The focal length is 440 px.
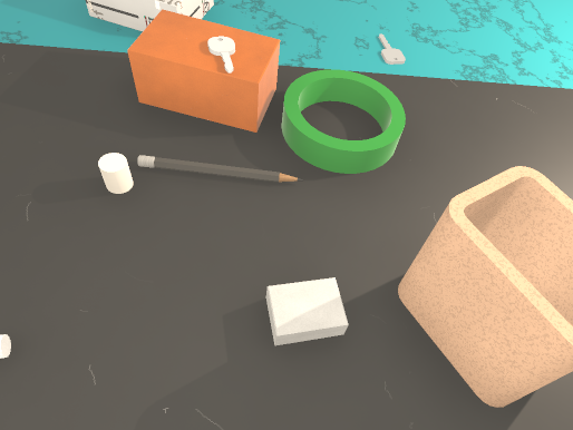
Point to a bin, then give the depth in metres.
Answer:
(504, 306), 0.200 metres

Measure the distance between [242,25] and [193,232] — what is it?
25.9 centimetres

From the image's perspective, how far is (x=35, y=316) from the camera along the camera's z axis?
0.827ft

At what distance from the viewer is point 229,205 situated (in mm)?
313

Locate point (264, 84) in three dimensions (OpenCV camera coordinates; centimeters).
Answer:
(-1.6, -10.0, 34.4)

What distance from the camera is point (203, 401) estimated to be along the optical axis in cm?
23.1

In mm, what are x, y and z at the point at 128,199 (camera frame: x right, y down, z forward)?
(-107, -10, 308)

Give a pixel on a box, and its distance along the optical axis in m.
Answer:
[202,75], 0.331 m

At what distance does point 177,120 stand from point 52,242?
134 millimetres

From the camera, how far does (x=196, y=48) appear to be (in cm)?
34.1

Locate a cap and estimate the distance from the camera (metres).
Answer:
(116, 173), 0.295 metres

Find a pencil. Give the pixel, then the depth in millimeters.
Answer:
[213, 169], 323 millimeters

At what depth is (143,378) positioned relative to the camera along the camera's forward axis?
236 millimetres

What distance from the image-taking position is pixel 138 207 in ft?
1.000

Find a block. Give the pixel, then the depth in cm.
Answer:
[306,311], 25.0 cm

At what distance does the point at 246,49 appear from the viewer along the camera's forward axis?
1.137ft

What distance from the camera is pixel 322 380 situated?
0.242m

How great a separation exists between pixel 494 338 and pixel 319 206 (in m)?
0.150

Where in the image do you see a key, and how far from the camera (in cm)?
[223,50], 33.7 cm

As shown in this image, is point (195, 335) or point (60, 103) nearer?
point (195, 335)

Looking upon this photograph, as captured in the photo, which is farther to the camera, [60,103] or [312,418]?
[60,103]

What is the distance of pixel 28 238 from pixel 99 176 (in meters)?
0.062
